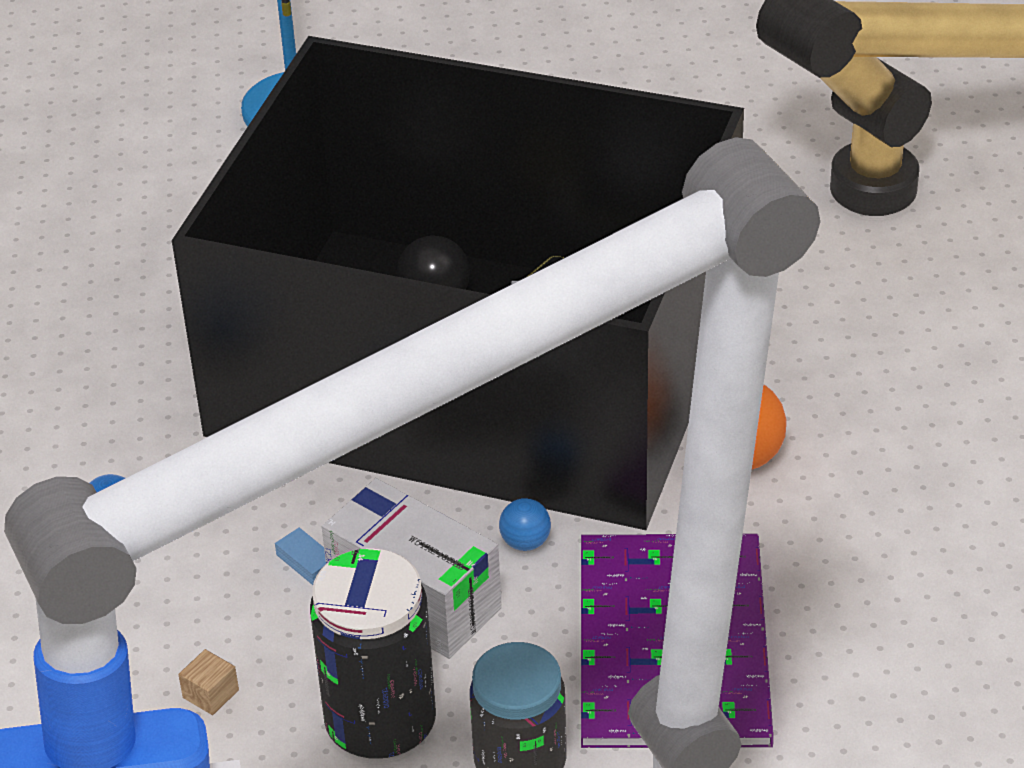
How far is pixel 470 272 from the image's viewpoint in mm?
2263

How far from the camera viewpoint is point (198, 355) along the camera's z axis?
2048mm

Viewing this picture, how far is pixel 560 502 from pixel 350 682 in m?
0.313

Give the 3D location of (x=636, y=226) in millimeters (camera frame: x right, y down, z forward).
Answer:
(68, -86, 1326)

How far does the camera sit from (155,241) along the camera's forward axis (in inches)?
91.16

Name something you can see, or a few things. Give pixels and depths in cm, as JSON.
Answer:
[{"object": "ball", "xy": [524, 524], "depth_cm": 197.4}]

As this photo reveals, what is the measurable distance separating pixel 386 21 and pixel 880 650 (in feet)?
3.231

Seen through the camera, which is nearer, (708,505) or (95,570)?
(95,570)

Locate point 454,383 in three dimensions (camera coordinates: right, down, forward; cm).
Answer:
(-3.1, 0.0, 130.3)

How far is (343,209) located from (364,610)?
2.062ft

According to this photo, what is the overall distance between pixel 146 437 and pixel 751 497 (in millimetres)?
527

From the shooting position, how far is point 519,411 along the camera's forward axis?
1970 millimetres

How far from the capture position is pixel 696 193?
4.380 feet

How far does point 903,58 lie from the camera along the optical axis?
2.498 metres

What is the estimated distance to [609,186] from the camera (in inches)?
85.41

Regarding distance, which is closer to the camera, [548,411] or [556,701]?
[556,701]

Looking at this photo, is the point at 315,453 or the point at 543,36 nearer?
the point at 315,453

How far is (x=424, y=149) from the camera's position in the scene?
2.209 m
